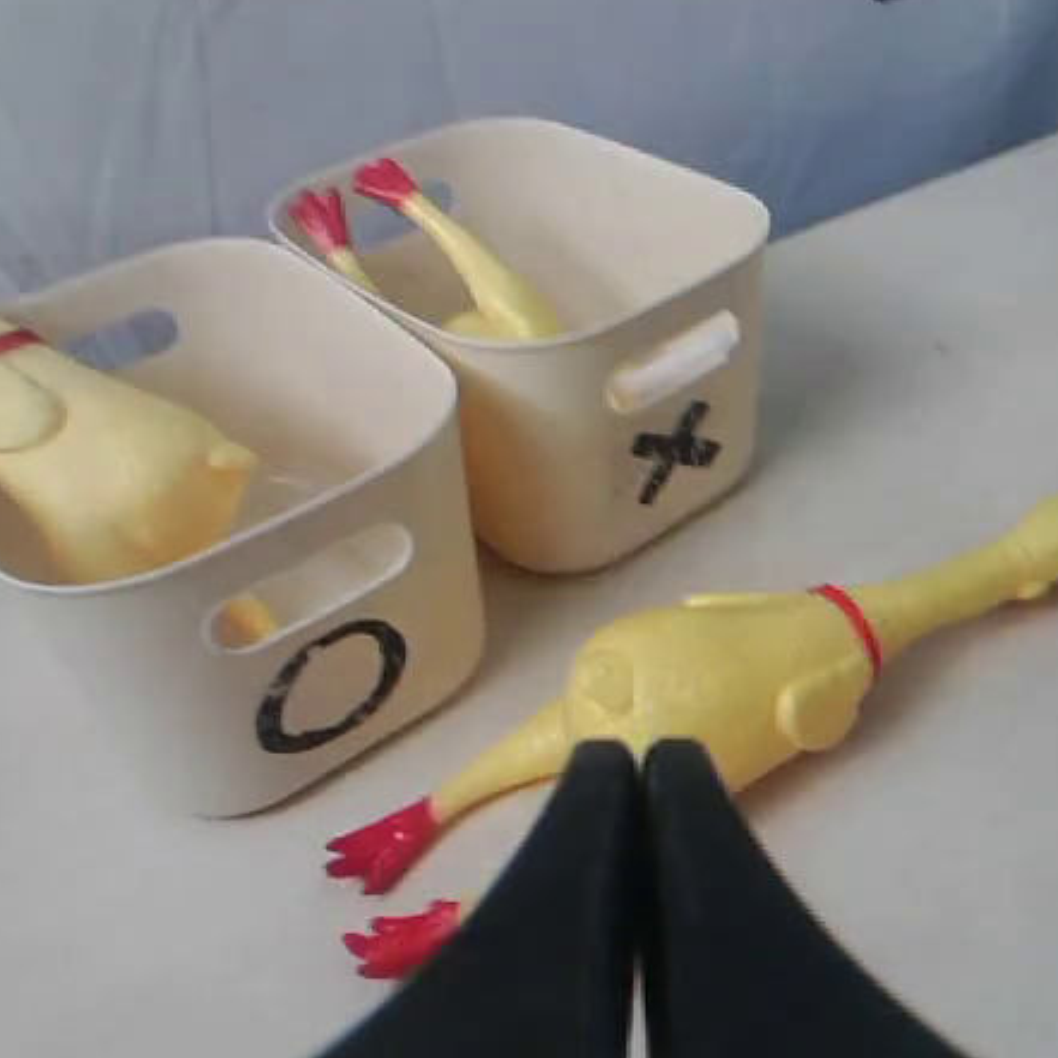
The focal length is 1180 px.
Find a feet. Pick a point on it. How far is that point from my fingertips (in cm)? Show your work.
Where the fingertips would meet: pixel (647, 823), depth ≈ 12.0 cm
Feet: pixel (375, 855), depth ≈ 46.3 cm
Forward = object depth − fingertip depth = 46.3 − 12.0 = 34.3 cm
Right of the fingertips ≈ -10.1 cm
Down from the fingertips ≈ 10.3 cm
Straight-line distance = √(forward² + right² + down²) = √(34.3² + (-10.1)² + 10.3²) = 37.2 cm
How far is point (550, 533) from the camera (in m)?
0.555
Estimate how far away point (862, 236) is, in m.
0.830
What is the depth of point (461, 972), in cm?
7.6
